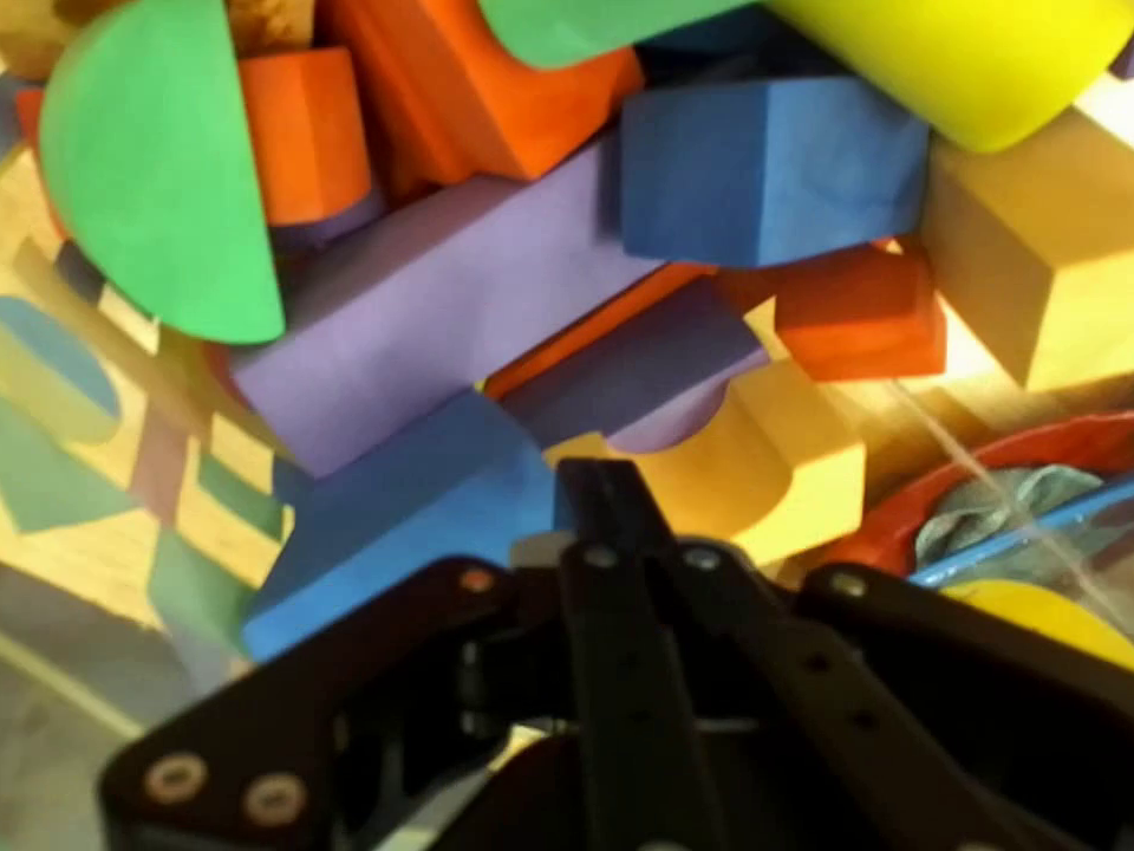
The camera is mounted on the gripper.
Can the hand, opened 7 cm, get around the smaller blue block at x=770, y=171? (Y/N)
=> Y
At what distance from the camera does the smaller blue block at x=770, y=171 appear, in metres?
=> approximately 0.18 m
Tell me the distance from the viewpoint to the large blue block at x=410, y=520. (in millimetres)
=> approximately 195 mm
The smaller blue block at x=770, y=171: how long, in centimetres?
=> approximately 7 cm
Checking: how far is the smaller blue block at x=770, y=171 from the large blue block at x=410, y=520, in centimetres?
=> approximately 11 cm
